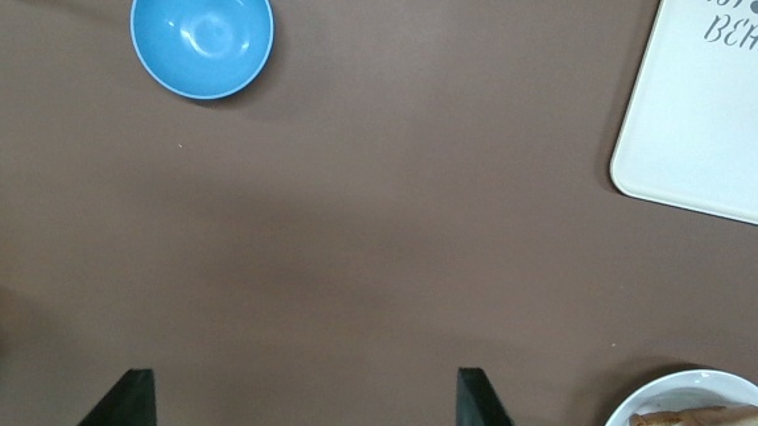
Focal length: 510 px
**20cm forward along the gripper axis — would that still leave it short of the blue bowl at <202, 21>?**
Yes

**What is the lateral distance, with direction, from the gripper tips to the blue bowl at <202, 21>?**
Left by 130mm

